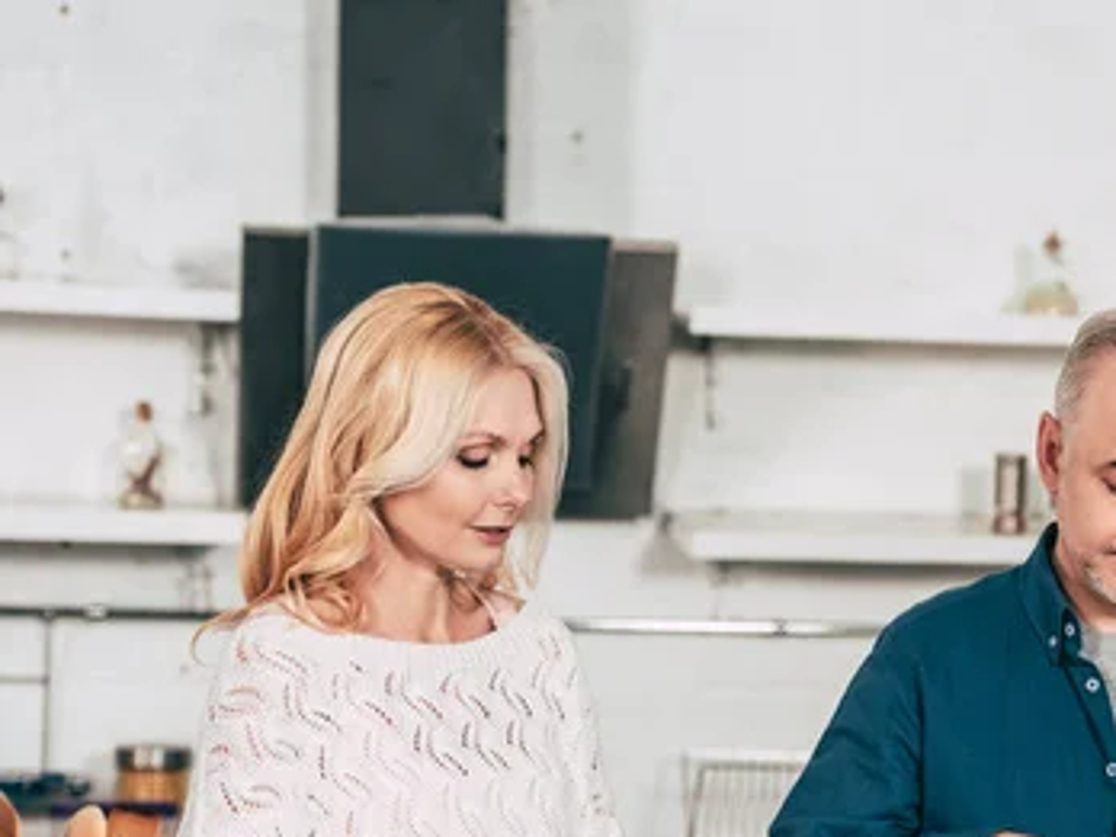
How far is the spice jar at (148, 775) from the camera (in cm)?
472.7
